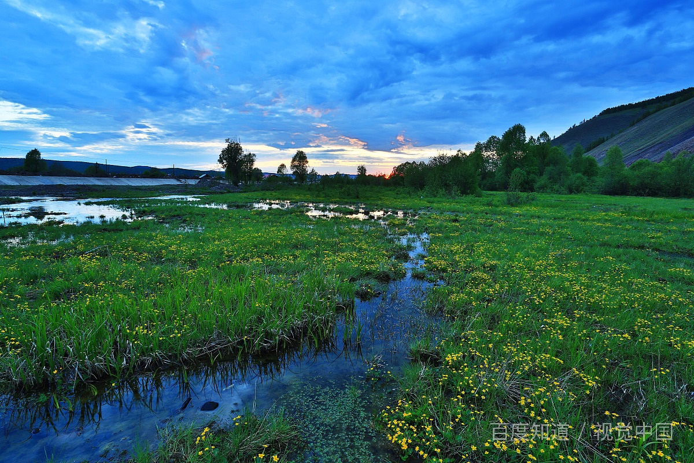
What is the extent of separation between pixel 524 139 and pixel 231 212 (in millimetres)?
84816

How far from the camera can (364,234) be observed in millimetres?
18203

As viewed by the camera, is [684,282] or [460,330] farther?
[684,282]

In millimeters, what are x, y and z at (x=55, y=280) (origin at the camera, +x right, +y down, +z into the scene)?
(-9086, 1525, 8609)

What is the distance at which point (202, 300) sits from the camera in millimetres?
7516

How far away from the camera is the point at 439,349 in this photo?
21.0 feet

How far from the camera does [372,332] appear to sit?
7465 mm

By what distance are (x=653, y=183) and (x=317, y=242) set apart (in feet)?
261

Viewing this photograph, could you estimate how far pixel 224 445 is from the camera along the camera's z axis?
398 cm

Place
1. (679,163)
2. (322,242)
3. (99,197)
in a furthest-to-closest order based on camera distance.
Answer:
(679,163) > (99,197) > (322,242)

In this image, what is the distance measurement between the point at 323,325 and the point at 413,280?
16.0 feet

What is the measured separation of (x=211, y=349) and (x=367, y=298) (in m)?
4.97

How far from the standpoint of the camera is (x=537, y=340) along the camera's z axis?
6.45 metres

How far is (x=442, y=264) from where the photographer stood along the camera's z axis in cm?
1208

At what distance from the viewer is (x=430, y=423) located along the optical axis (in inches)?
176

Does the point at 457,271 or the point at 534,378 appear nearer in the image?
the point at 534,378

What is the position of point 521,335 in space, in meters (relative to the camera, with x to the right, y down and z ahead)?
(4.36, 2.59, 6.87)

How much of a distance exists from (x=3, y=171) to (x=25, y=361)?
3461 inches

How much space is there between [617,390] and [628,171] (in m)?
83.7

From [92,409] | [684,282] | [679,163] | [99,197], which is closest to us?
[92,409]

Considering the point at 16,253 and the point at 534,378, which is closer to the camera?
the point at 534,378

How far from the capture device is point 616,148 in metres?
68.8

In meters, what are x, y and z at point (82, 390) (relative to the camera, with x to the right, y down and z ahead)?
(-4.89, 2.95, 5.11)
